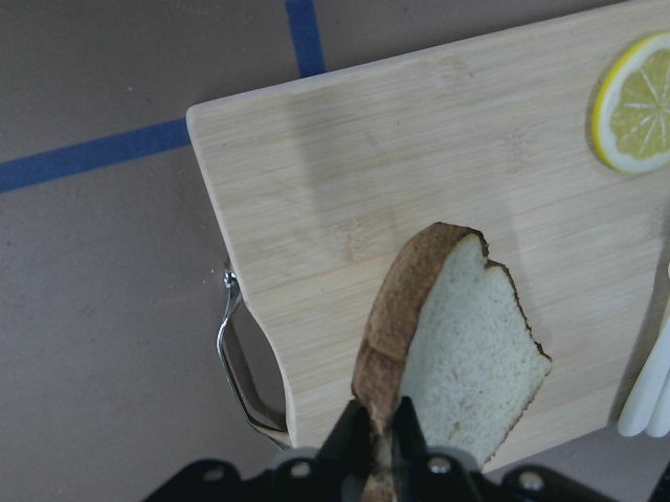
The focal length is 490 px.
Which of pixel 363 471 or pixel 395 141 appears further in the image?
pixel 395 141

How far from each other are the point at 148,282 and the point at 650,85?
0.718 ft

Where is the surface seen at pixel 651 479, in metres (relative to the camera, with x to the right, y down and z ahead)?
(0.241, 0.175, 0.369)

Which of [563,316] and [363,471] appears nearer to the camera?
[363,471]

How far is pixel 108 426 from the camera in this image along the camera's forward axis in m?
0.222

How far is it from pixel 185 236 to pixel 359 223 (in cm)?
6.9

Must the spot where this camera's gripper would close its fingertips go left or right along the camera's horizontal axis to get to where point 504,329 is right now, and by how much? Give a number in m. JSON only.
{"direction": "right", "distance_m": 0.053}

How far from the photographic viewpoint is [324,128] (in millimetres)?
174

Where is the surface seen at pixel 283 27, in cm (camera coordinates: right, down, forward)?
(-1.9, -7.8, 17.0)

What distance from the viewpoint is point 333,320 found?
209mm

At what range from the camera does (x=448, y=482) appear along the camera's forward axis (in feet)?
0.348

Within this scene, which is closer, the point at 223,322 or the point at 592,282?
the point at 223,322

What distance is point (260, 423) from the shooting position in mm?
241

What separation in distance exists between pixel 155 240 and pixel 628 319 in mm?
241

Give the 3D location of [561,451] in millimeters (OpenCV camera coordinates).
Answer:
(148, 132, 320)

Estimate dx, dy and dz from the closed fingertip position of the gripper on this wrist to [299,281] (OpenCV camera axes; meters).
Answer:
(-0.027, -0.045, 0.037)

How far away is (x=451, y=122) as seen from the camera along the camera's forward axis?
0.186 m

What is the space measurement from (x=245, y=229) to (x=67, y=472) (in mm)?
152

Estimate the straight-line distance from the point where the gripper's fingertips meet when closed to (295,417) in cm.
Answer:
7.8

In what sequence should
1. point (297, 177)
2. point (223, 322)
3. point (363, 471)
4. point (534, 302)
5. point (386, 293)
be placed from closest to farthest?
1. point (363, 471)
2. point (386, 293)
3. point (297, 177)
4. point (223, 322)
5. point (534, 302)

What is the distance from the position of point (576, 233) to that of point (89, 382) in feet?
0.745

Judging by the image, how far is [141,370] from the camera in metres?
0.214

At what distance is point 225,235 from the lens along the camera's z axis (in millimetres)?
182

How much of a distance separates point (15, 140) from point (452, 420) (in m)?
0.179

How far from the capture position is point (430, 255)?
153mm

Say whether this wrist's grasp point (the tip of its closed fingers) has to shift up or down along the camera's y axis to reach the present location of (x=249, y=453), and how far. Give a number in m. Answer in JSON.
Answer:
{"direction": "down", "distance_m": 0.047}

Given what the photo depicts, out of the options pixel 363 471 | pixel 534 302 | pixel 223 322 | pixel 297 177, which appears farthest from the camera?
pixel 534 302
